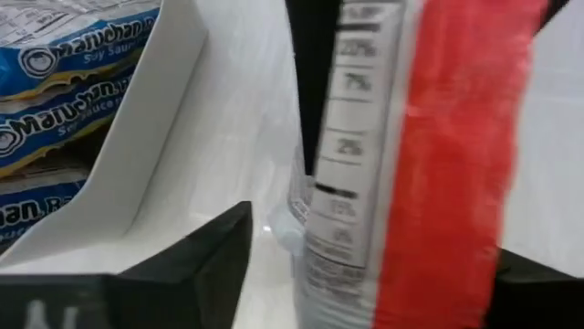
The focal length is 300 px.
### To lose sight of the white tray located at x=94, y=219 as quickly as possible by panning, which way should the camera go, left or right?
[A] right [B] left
[A] right

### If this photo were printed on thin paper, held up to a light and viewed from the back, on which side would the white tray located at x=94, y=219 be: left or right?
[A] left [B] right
[B] right

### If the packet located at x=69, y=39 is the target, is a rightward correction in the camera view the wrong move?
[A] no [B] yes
[B] yes

